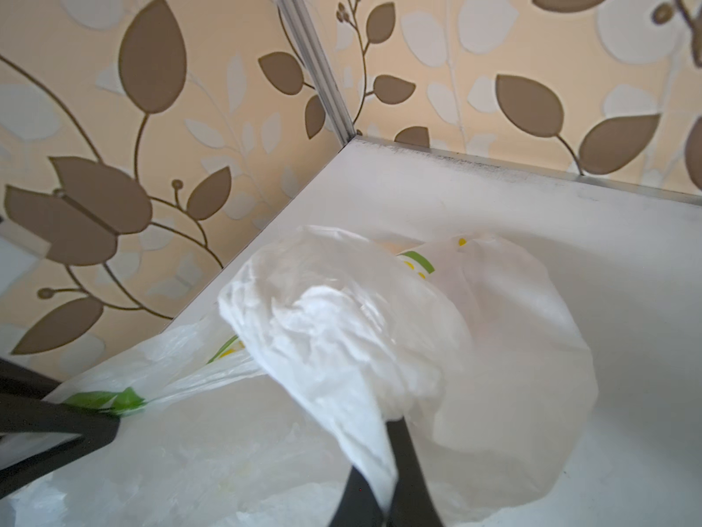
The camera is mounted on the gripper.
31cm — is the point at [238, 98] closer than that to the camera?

No.

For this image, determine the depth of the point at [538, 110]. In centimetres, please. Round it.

It's about 39cm away.

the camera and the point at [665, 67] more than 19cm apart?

Yes.

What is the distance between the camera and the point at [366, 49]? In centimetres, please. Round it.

Looks like 52cm.

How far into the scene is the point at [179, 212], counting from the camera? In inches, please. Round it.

It's about 23in away.

